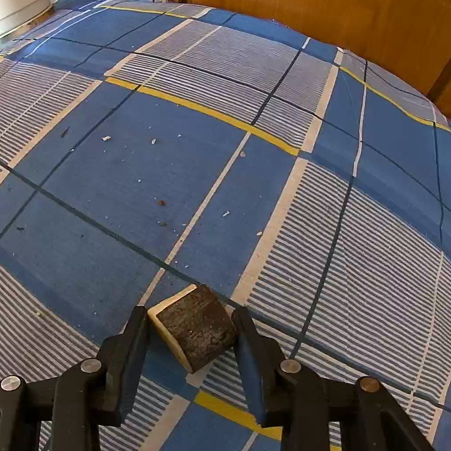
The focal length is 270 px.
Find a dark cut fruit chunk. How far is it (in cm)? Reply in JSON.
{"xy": [196, 331], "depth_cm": 9.5}
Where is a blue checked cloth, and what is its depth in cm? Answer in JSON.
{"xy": [129, 180], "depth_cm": 15.4}
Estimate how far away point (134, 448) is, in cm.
9.7
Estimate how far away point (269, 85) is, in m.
0.192
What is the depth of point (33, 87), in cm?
19.2
